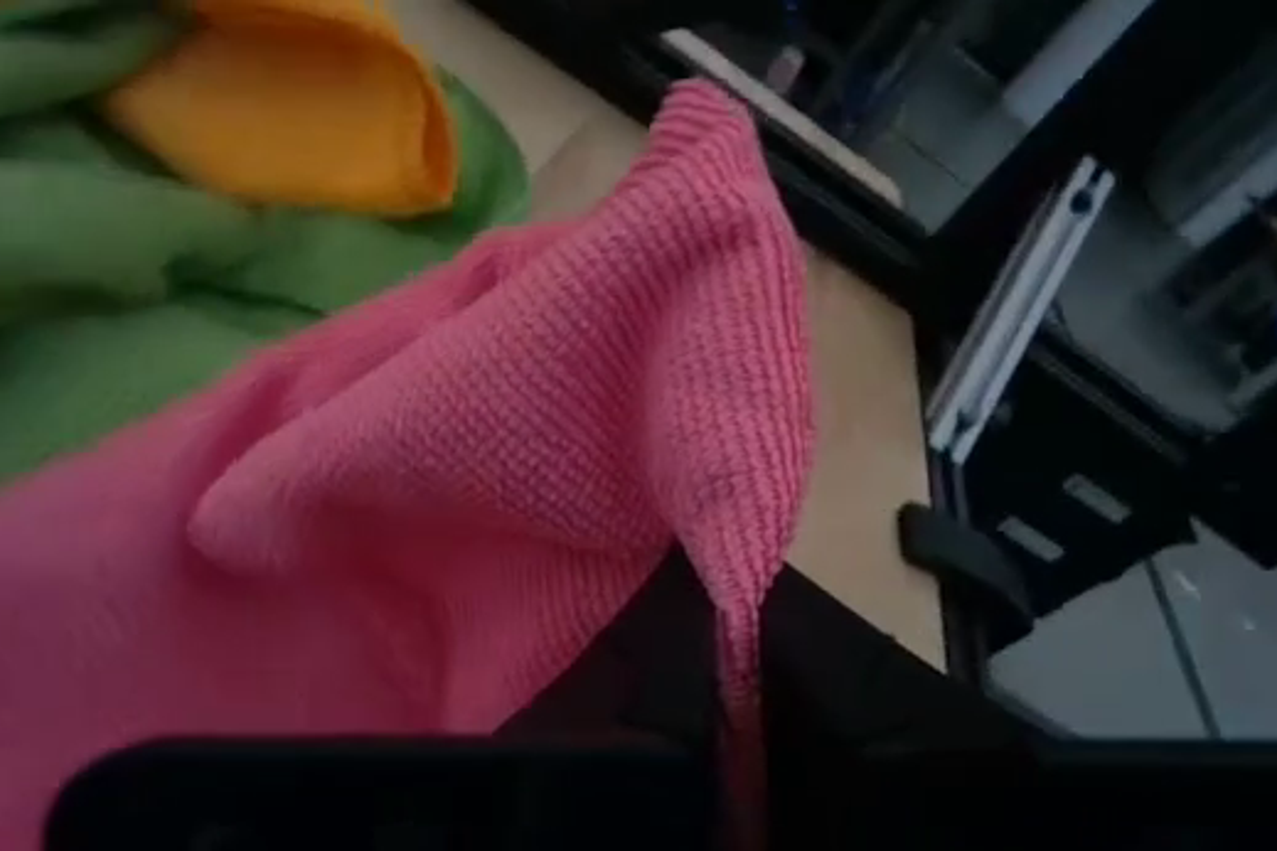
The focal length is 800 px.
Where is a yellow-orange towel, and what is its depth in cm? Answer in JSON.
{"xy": [286, 109], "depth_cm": 16.1}
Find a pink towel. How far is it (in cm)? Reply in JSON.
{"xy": [340, 552], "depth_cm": 12.4}
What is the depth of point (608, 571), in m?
0.112
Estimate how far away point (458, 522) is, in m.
0.115
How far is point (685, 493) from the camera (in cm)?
9.5
